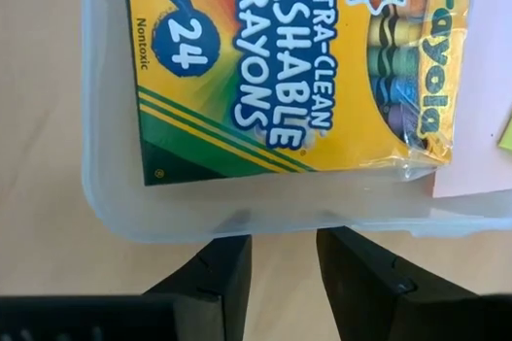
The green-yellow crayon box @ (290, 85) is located 2 inches from the end effector's fingertips.
